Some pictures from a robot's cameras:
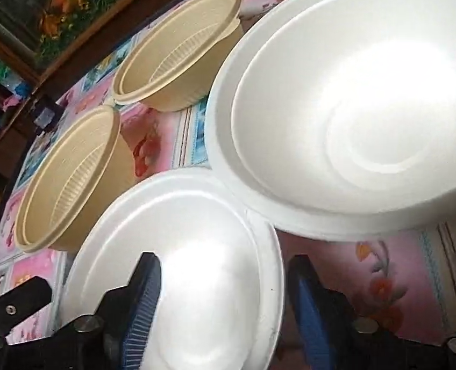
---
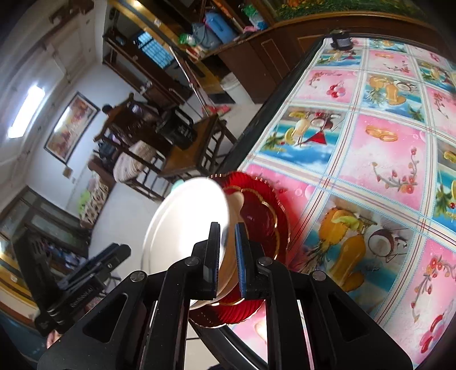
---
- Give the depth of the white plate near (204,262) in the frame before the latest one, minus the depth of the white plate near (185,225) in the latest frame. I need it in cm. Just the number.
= -3
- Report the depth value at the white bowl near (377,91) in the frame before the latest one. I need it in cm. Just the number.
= 16
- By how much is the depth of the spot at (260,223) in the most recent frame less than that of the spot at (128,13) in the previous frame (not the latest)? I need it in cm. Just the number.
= 88
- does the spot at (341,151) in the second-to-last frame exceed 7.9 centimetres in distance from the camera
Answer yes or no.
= Yes.
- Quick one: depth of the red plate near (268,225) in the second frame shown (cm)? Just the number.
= 19
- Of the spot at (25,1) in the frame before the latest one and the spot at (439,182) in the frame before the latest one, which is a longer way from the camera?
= spot at (25,1) in the frame before the latest one
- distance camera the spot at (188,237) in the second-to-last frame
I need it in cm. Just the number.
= 17
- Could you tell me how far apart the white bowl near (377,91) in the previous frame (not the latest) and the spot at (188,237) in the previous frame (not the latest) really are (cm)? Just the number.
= 13
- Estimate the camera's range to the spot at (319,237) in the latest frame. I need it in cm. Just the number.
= 17
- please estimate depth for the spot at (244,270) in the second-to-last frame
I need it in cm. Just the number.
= 15
